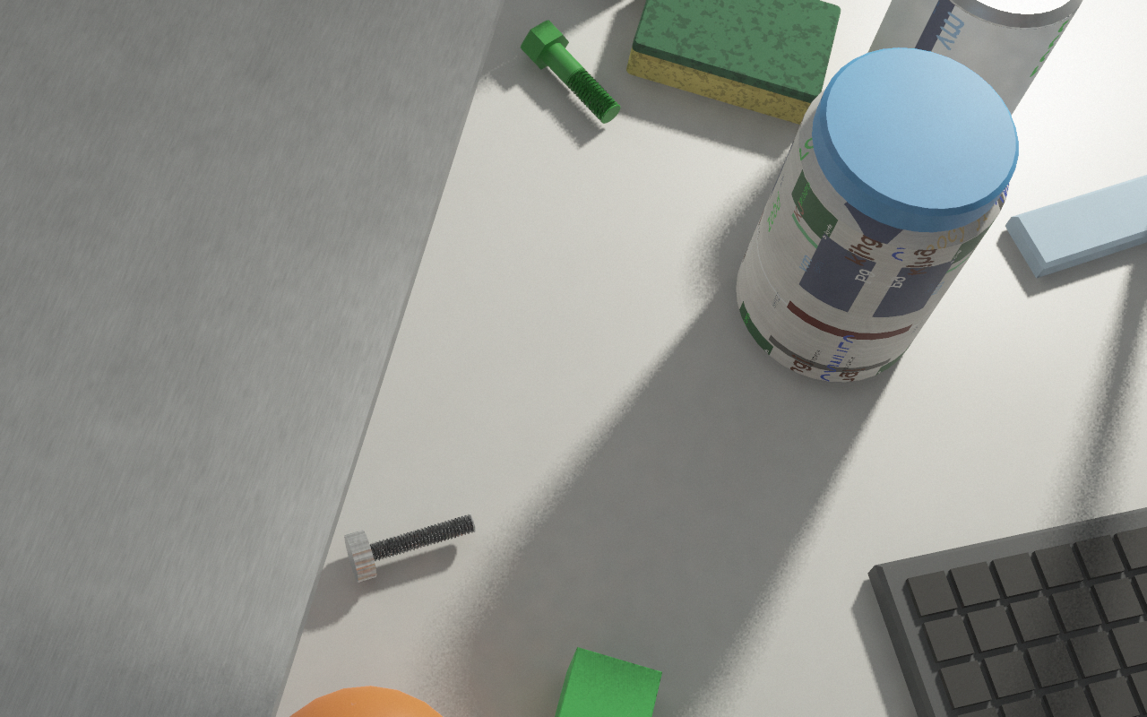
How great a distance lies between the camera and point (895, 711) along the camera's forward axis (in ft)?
2.022

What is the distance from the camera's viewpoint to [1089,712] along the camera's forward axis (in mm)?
608

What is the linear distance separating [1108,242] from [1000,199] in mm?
156

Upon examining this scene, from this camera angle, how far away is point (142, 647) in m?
1.218

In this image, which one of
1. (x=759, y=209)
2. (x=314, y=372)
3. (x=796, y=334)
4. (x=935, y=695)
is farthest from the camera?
(x=314, y=372)

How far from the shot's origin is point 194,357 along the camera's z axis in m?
1.338

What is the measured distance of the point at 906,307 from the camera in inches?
24.39

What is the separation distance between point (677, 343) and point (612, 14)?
0.600 feet

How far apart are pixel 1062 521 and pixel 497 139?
30.3 centimetres

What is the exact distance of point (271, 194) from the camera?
1422mm

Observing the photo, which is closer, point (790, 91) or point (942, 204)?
point (942, 204)

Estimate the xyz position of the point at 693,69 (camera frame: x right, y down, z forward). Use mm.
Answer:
(56, -136, 730)

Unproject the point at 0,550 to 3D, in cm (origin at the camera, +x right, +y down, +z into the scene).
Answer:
(-45.8, 15.4, 124.0)

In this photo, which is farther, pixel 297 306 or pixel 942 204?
pixel 297 306

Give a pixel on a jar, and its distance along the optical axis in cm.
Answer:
(875, 212), 56.9 cm

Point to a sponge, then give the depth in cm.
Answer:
(738, 50), 72.9 cm

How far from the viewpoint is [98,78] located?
4.781 feet

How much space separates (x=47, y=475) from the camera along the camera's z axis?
50.12 inches

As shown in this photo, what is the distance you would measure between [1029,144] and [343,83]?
871mm
